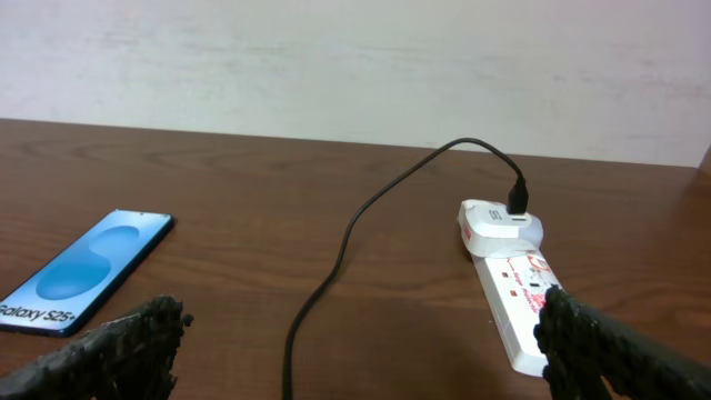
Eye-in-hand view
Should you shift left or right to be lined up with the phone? left
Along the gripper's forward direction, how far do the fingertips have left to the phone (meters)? 0.152 meters
